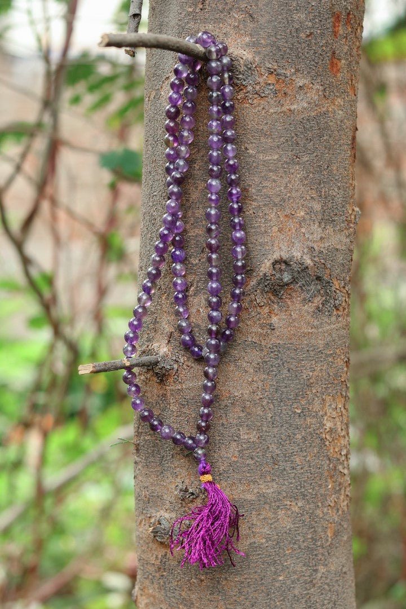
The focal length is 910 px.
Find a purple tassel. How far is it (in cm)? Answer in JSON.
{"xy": [208, 527], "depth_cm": 48.0}
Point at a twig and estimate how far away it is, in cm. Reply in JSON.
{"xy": [153, 43], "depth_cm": 43.6}
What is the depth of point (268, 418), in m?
0.496
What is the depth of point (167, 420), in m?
0.505
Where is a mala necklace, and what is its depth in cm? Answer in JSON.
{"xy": [177, 152], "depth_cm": 49.4}
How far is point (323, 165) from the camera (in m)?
0.503
